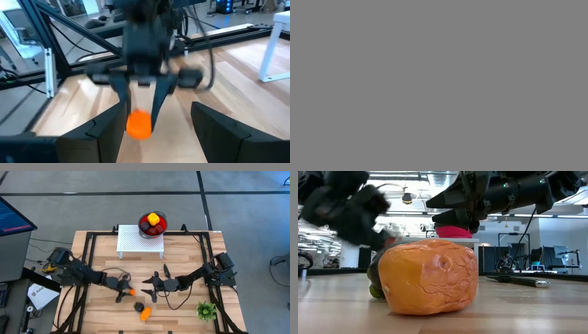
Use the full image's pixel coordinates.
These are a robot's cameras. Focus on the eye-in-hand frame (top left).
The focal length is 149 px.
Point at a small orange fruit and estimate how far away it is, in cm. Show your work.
Location: (138, 124)
Endpoints: (139, 109), (139, 139)
Apparent size = 139 - 109 = 30 px
Real size ~ 3.9 cm
Distance = focal length * real size / apparent size = 149 * 3.9 / 30 = 19.4 cm
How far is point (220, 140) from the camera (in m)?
0.07
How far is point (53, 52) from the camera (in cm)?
44.8
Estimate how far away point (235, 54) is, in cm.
43.6
